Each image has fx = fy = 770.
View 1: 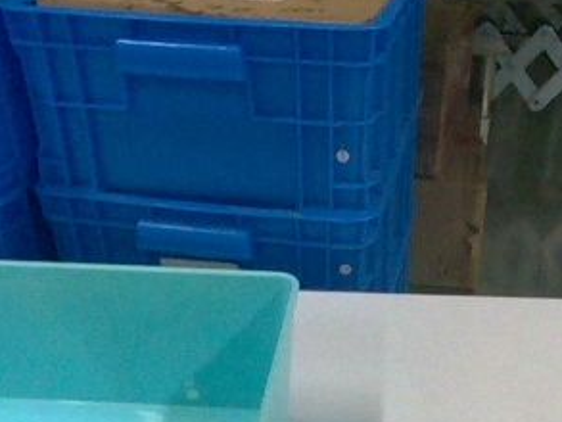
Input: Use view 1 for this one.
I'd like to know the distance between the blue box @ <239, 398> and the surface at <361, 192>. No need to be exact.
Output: About 236 mm apart.
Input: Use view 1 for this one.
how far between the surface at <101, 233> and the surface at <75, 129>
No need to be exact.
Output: roughly 96 mm
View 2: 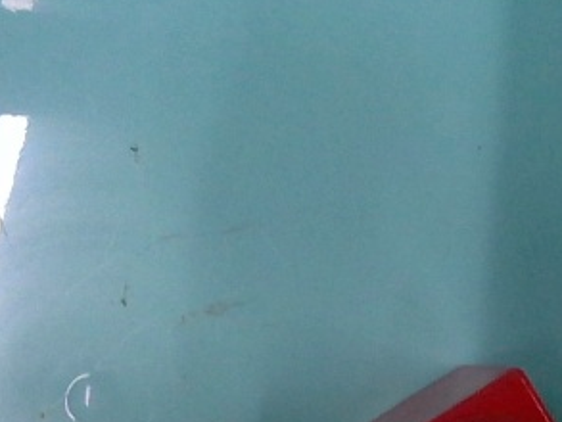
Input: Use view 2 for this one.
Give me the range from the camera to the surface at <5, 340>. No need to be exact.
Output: Depth: 145 mm.
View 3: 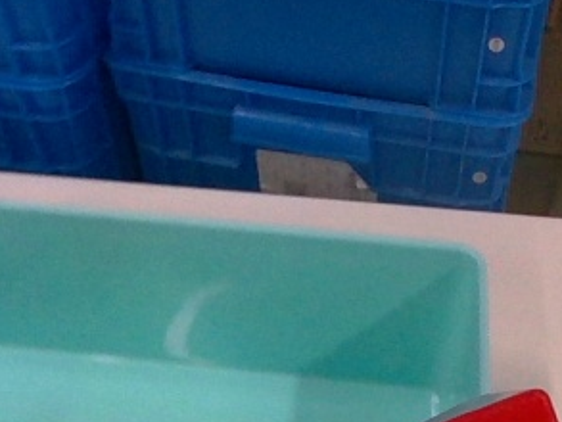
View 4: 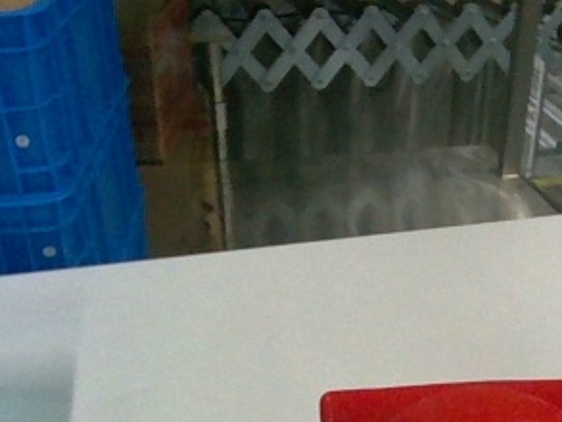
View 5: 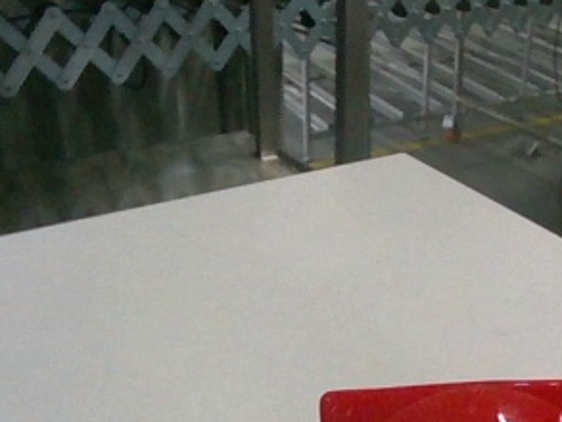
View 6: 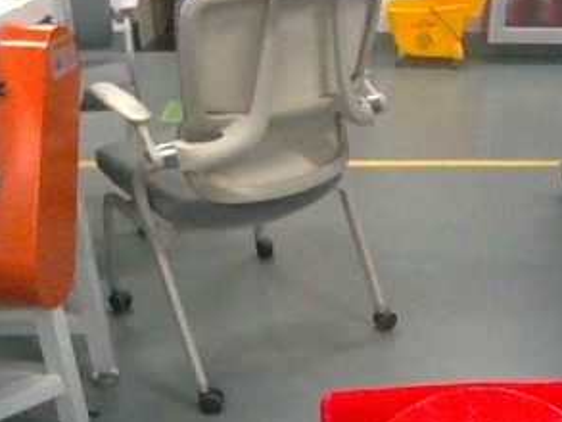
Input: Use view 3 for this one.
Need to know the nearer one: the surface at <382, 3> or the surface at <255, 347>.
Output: The surface at <255, 347> sits closer.
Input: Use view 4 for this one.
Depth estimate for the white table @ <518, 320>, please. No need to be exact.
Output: It's about 603 mm away.
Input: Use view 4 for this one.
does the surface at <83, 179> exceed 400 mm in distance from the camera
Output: Yes.
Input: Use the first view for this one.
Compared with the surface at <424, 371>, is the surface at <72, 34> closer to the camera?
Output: No.
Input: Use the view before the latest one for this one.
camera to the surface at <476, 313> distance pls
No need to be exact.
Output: Somewhere near 617 mm.
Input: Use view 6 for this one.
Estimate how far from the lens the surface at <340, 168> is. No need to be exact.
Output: The camera is 1703 mm from the surface at <340, 168>.
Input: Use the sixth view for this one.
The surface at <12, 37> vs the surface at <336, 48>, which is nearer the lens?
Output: Should be the surface at <12, 37>.
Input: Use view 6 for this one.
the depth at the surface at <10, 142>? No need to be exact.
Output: About 1236 mm.
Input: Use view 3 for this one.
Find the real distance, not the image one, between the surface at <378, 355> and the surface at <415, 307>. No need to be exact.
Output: The distance is about 39 mm.
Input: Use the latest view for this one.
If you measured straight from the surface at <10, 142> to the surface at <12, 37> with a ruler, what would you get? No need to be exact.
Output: They're about 162 mm apart.
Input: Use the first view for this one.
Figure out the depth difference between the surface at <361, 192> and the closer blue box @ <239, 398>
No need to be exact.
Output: The gap is 169 mm.
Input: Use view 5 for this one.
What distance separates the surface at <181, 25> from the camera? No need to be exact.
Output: Its depth is about 1815 mm.
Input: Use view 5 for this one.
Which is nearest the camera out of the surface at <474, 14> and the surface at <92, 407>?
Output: The surface at <92, 407>.
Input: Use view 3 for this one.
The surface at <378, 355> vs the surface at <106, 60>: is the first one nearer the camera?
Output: Yes.
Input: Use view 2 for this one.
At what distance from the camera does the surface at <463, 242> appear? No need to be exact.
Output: Depth: 147 mm.
